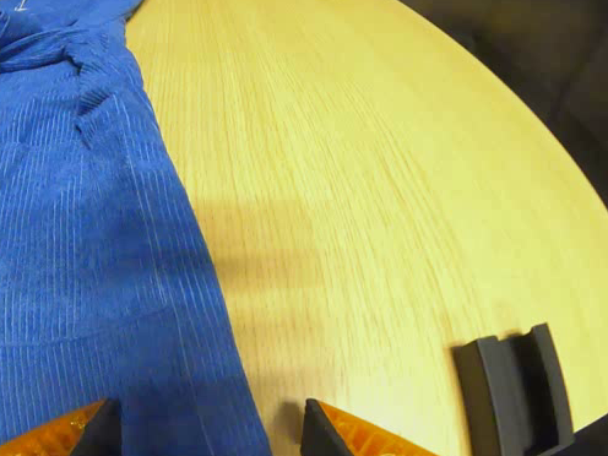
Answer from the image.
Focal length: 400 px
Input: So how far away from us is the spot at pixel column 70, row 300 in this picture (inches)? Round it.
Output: ~6 inches
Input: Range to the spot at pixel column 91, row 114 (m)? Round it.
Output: ~0.21 metres
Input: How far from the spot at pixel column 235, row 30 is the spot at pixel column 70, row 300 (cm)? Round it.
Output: ~34 centimetres
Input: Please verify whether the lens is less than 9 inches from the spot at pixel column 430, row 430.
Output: yes
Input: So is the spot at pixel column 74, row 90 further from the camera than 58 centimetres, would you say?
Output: no
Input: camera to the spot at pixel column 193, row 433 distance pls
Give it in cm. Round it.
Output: ~12 centimetres
